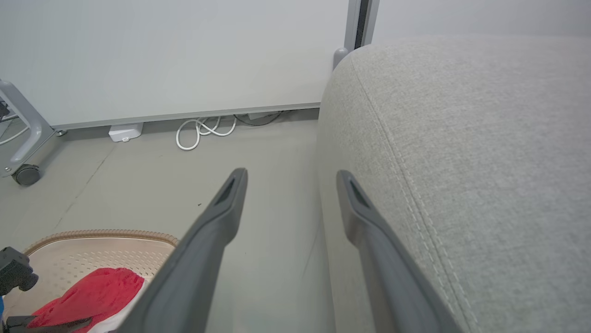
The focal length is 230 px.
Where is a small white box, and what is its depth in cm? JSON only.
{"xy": [124, 132], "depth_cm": 74.7}
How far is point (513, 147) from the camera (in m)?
0.151
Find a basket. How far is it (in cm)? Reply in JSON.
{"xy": [102, 233], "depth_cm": 34.1}
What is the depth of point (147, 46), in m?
0.562
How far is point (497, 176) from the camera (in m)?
0.140
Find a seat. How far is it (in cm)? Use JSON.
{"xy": [461, 162], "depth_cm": 15.5}
